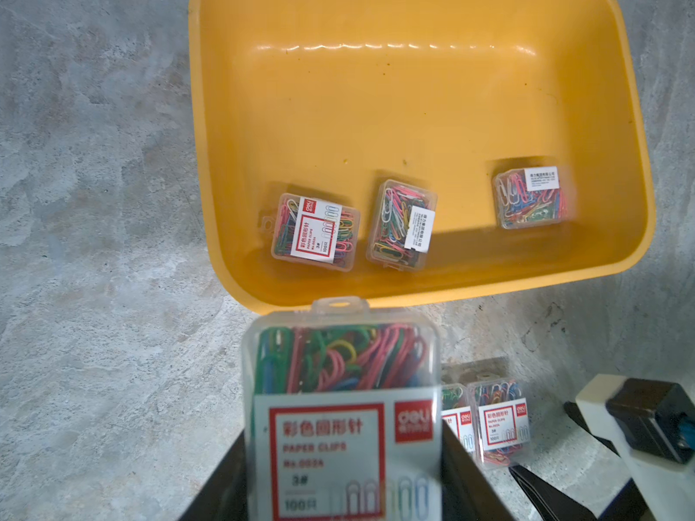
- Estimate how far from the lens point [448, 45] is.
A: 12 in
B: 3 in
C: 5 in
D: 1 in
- A
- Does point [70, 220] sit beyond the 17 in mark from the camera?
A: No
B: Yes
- A
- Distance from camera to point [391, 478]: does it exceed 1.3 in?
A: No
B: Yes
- B
